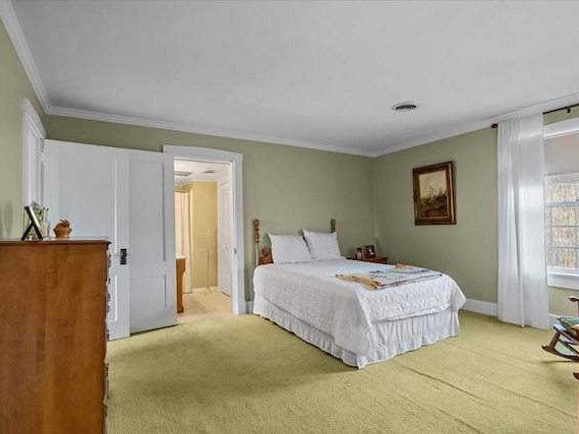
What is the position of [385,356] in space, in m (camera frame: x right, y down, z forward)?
(0.88, 1.28, 3.01)

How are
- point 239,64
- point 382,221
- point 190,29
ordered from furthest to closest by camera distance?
1. point 382,221
2. point 239,64
3. point 190,29

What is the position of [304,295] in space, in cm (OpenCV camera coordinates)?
(16, 83, 348)

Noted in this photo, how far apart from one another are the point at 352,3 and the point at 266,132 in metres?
2.87

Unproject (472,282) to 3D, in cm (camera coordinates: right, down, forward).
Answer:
(250, 89, 448)

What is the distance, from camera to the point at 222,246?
6.24 m

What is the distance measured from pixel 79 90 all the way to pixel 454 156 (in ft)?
15.0

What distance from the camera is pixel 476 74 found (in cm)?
292

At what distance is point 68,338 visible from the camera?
1520 mm

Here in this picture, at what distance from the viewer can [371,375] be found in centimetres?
270

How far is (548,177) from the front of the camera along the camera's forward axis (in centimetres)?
374

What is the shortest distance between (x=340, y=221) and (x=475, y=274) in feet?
7.07

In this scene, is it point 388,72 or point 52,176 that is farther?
point 52,176

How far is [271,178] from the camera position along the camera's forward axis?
4.97 m

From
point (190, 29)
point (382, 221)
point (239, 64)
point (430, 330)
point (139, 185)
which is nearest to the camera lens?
point (190, 29)

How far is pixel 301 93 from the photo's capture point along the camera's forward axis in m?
3.32

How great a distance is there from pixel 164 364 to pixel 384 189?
434 centimetres

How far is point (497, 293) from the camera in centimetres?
419

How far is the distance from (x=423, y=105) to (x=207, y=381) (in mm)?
3518

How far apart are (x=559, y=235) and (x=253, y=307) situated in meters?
3.86

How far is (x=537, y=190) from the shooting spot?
370 cm

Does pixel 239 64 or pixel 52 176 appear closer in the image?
pixel 239 64

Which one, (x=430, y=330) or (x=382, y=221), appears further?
(x=382, y=221)
